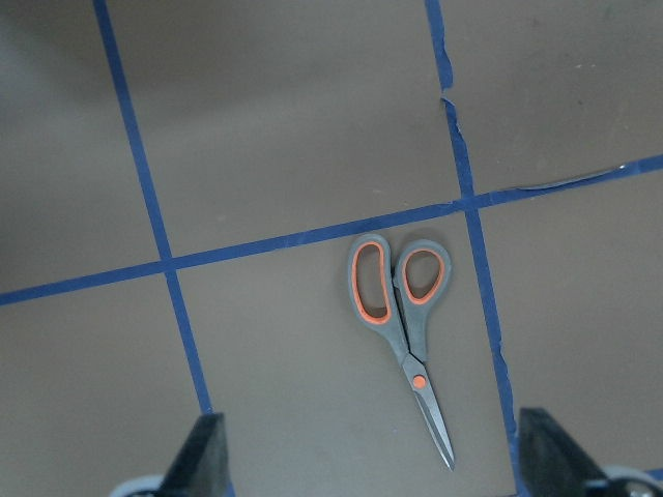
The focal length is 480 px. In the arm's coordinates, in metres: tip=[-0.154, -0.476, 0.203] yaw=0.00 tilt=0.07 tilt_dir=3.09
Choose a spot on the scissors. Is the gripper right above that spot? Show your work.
Scissors: pixel (399, 323)
Going straight down, the gripper lands at: (371, 296)
Error right in the image ≈ 0.021 m
Error up in the image ≈ -0.019 m
Image right, in the arm's axes = (cos(yaw), sin(yaw)) = (cos(0.00), sin(0.00)) = (1.000, 0.000)
Image up, in the arm's axes = (-sin(yaw), cos(yaw)) = (0.000, 1.000)
Move = error right · image right + error up · image up = 0.021 · (1.000, 0.000) + (-0.019) · (0.000, 1.000) = (0.021, -0.019) m
Target = tip + move = (-0.154, -0.476) + (0.021, -0.019) = (-0.133, -0.495) m
Length of the move = √(0.021² + (-0.019)²) = 0.028 m
Lined up (within 0.02 m)? 0.028 ≥ 0.02, so no
